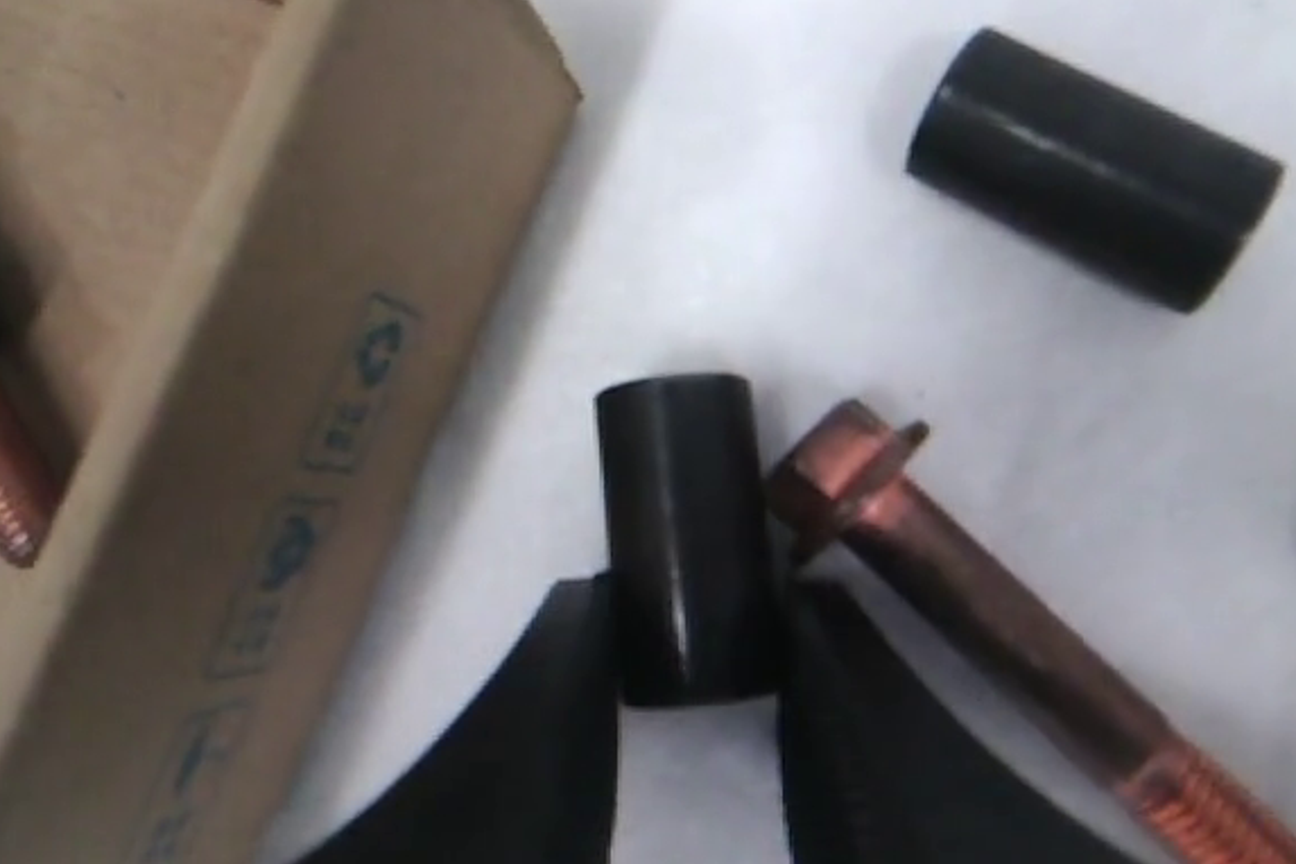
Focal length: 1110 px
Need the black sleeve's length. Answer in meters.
0.031 m
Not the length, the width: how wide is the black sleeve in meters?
0.016 m
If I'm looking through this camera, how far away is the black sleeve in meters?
0.108 m
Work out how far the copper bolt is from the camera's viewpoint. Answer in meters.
0.104 m
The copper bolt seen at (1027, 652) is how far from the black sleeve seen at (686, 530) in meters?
0.034 m
